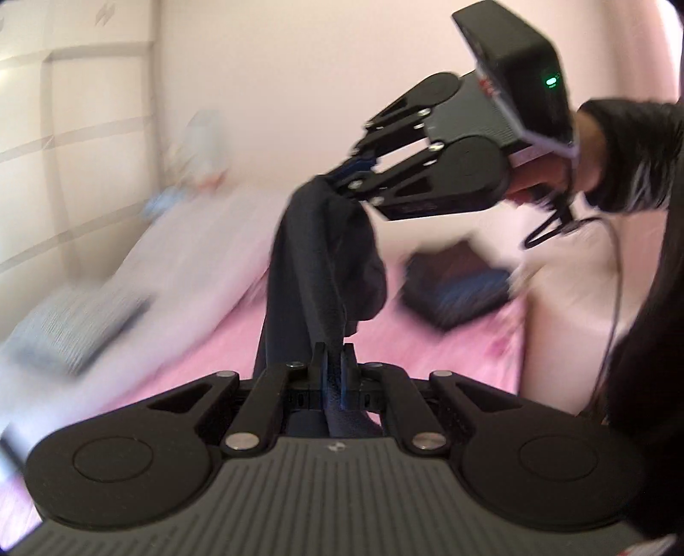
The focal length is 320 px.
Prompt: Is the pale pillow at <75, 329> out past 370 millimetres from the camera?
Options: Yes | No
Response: Yes

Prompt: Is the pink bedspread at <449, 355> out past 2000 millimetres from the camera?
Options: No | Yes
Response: No

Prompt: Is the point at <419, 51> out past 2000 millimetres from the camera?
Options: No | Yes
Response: No

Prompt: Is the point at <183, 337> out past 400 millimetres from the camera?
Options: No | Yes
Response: Yes

